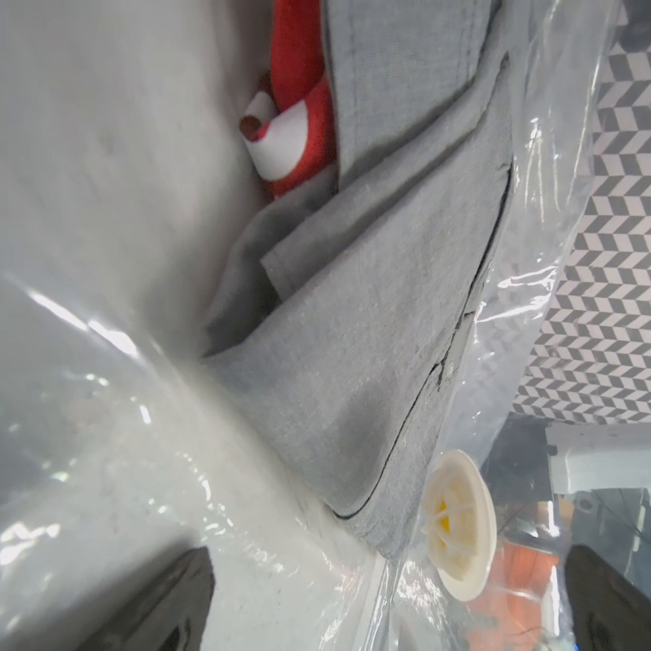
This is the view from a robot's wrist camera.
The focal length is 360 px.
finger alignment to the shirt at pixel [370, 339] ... right by 1 cm / up by 4 cm
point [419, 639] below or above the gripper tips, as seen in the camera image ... below
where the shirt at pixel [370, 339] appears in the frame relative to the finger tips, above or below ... above
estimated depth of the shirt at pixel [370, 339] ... 10 cm
